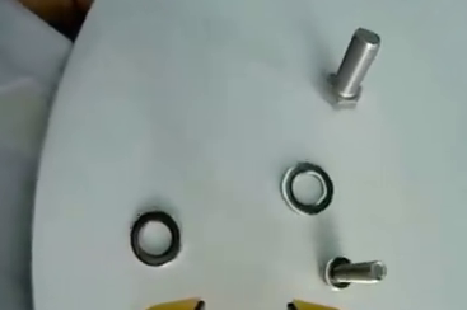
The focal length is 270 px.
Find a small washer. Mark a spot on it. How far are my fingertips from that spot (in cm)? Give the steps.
Where the fingertips would meet: at (241, 308), depth ≈ 12.5 cm
Small washer: at (160, 217), depth ≈ 17.0 cm
Ahead = object depth - fingertip depth = 17.0 - 12.5 = 4.5 cm
Right of the fingertips ≈ -5.1 cm
Down from the fingertips ≈ -4.1 cm
Straight-line distance = sqrt(ahead^2 + right^2 + down^2) = sqrt(4.5^2 + (-5.1)^2 + (-4.1)^2) = 7.9 cm
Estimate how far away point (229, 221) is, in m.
0.170
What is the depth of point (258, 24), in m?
0.229
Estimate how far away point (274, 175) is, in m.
0.179
